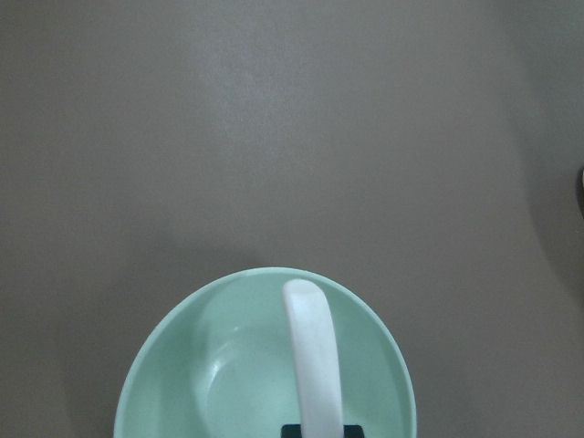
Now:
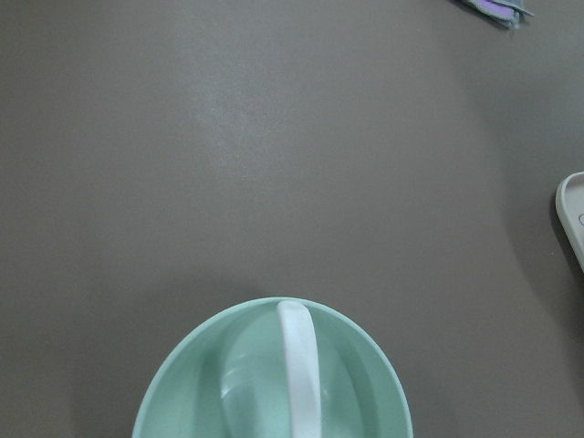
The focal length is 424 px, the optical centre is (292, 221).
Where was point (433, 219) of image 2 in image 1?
[449, 192]
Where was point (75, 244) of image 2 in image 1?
[68, 207]
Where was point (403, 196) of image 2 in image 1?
[418, 167]
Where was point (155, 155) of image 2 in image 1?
[154, 116]
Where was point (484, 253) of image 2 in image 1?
[502, 229]
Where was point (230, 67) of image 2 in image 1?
[236, 23]
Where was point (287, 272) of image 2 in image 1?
[291, 243]
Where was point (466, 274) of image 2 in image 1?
[482, 251]
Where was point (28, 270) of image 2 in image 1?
[19, 232]
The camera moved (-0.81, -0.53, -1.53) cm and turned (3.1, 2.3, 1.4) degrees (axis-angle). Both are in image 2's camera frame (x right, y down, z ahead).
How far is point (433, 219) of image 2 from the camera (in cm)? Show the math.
Same point in image 1: (449, 192)
Lens distortion: small
Corrected for the turn = (449, 192) rotated by (-3.1, -2.3, -1.4) degrees = (429, 212)
Disparity in y = 212 − 219 = -7 px, too small to triangulate
Estimated depth ≈ 33.1 cm
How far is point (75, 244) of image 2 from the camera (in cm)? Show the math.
Same point in image 1: (68, 207)
Lens distortion: small
Corrected for the turn = (68, 207) rotated by (-3.1, -2.3, -1.4) degrees = (46, 236)
Disparity in x = 46 − 75 = -29 px
Pixels from centre = 46 − 292 = -246 px
Depth = (focal length × move right − pixels from centre × move ahead) ÷ disparity = (424 × (-0.81) − (-246) × (-1.53)) ÷ (-29) = (-343.44 − 376.38) ÷ (-29) = -719.82 ÷ (-29) = 24.8 cm
